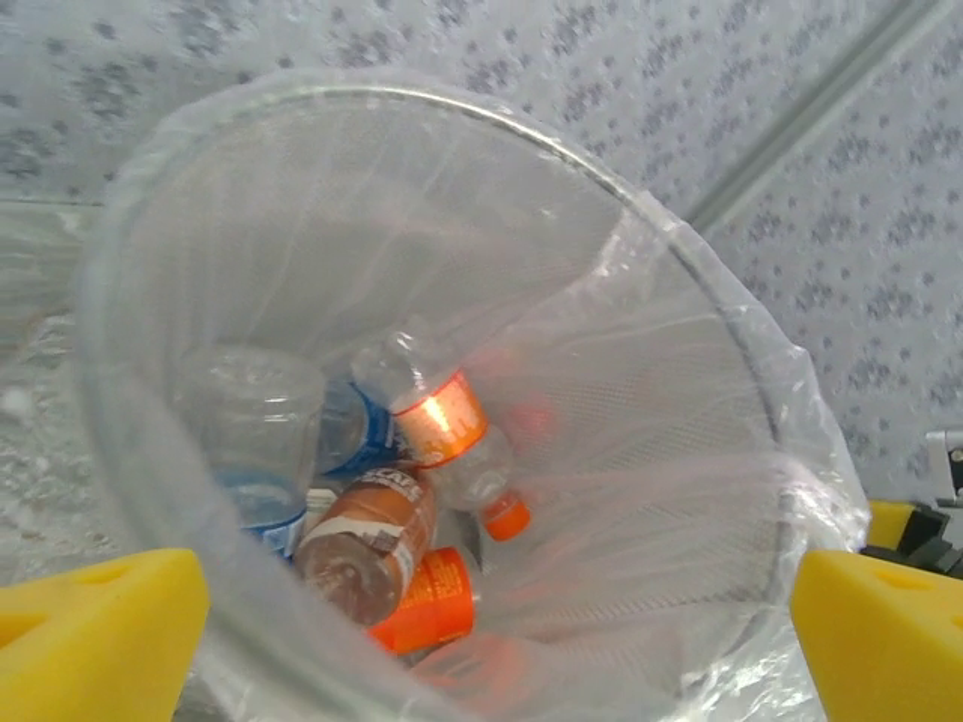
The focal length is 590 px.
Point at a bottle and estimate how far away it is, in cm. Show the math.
Position in the image: (410, 372)
Edges: (385, 340), (523, 530)
Size in pixels = sqrt((523 - 385)^2 + (530 - 340)^2) = 235 px
Actual size: about 15.2 cm
Depth = focal length * actual size / size in pixels = 590 * 15.2 / 235 = 38.2 cm
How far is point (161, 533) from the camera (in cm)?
12.7
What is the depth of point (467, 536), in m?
0.412
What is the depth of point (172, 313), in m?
0.201
